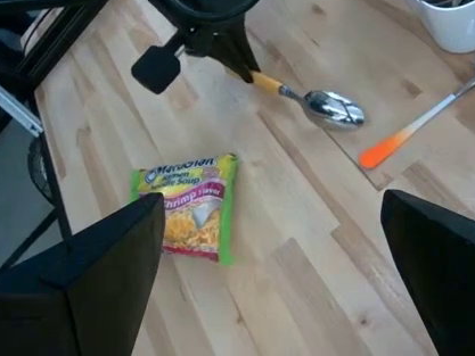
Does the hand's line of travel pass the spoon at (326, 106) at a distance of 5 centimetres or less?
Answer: no
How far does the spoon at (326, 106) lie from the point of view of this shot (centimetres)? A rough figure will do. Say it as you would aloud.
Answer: thirty-four centimetres
